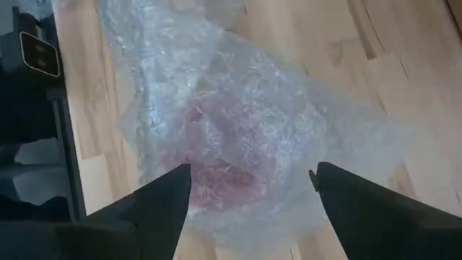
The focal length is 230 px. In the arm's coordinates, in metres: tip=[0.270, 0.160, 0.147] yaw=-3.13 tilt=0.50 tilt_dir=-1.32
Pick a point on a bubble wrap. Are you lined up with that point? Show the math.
Bubble wrap: at (229, 115)
Spot straight below the gripper: (259, 165)
Error right in the picture ≈ -0.031 m
Error up in the picture ≈ 0.054 m
Picture right, in the arm's axes = (cos(yaw), sin(yaw)) = (cos(-3.13), sin(-3.13)) = (-1.000, -0.012)
Picture up, in the arm's axes = (-sin(yaw), cos(yaw)) = (0.012, -1.000)
Move = error right × picture right + error up × picture up = -0.031 × (-1.000, -0.012) + 0.054 × (0.012, -1.000) = (0.032, -0.054) m
New position = tip + move = (0.270, 0.160) + (0.032, -0.054) = (0.302, 0.106) m
Length of the move = √(0.032² + (-0.054)²) = 0.063 m
Lined up (within 0.02 m)? 0.063 ≥ 0.02, so no
